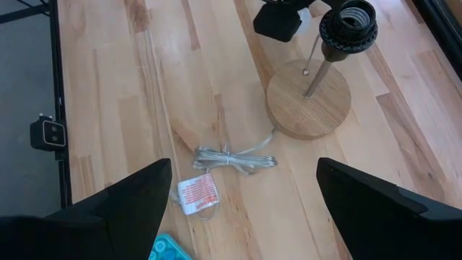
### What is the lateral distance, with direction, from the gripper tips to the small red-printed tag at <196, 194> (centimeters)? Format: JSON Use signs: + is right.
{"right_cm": -6.4}

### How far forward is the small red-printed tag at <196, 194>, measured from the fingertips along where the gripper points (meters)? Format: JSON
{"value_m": 0.224}

